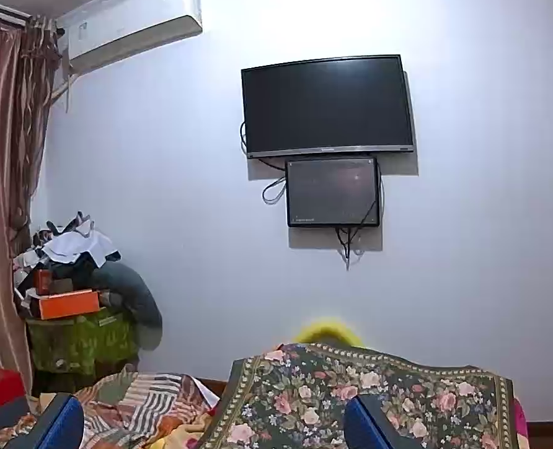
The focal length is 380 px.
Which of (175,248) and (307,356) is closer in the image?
(307,356)

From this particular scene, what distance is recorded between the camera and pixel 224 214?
1.739 m

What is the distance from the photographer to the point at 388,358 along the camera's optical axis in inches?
36.66

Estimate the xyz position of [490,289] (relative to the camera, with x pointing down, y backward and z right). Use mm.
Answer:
(223, -1432, 915)

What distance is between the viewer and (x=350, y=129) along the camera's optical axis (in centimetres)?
152.5

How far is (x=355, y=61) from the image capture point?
4.977ft

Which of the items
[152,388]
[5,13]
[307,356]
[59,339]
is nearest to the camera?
[307,356]

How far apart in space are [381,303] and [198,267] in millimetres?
849

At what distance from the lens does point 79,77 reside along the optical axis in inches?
78.11

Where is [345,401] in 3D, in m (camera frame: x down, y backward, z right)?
(0.397, -0.812, 0.172)

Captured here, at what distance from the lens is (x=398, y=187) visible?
60.66 inches

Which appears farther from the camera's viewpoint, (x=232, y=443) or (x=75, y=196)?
(x=75, y=196)

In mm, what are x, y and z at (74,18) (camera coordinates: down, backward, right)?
(-1365, -1913, -1155)

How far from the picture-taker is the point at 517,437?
662mm

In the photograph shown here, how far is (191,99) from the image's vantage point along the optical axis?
5.863 ft

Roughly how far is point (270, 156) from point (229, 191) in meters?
0.257

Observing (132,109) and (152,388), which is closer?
(152,388)

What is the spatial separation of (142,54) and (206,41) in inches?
14.96

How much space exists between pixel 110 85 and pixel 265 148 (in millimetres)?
1022

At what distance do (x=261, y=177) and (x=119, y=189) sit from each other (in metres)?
0.762

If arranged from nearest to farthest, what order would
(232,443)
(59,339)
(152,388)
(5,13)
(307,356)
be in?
(232,443), (307,356), (152,388), (59,339), (5,13)

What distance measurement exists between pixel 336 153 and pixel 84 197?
136.0cm

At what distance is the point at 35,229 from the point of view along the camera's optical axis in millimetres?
1926
